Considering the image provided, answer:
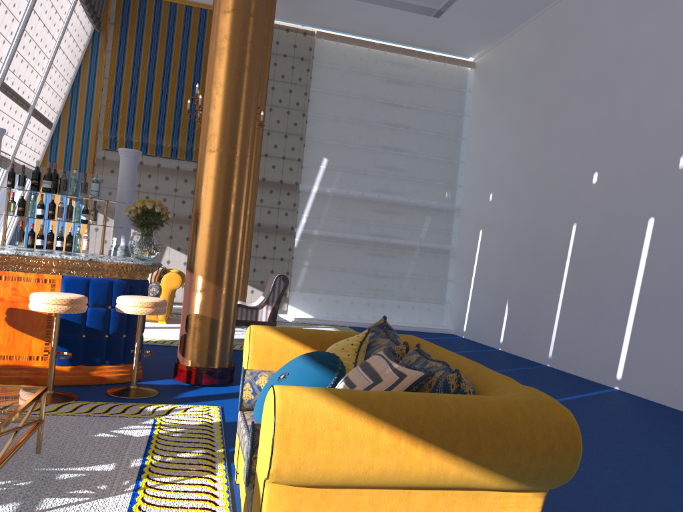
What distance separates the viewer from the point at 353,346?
9.22 ft

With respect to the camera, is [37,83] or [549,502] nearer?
[549,502]

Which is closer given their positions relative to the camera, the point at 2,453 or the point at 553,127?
the point at 2,453

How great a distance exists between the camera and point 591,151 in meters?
8.38

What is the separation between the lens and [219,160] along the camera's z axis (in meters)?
5.30

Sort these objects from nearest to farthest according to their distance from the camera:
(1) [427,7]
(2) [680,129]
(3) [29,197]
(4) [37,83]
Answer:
(3) [29,197]
(2) [680,129]
(4) [37,83]
(1) [427,7]

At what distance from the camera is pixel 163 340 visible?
7622 mm

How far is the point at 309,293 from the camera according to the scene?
38.7ft

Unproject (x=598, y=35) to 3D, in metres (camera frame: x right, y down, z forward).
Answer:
(3.51, -3.27, 8.50)

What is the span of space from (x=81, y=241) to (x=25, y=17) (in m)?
3.92

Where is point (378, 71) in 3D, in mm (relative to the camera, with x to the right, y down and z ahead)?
(492, -3882, 12044)

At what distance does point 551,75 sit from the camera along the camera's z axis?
961 cm

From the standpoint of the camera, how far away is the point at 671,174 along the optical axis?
6.89 m

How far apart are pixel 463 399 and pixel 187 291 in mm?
3957

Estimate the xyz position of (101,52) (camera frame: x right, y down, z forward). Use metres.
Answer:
(-4.65, -3.86, 10.86)

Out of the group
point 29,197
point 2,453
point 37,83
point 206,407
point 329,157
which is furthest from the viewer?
point 329,157

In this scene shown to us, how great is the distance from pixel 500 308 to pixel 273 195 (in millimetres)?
4874

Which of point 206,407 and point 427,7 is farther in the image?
point 427,7

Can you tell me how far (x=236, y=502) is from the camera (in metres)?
2.91

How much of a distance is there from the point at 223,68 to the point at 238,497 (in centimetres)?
379

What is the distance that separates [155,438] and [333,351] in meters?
1.63

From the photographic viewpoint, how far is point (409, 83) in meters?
12.2

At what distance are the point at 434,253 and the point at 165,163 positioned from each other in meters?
5.67
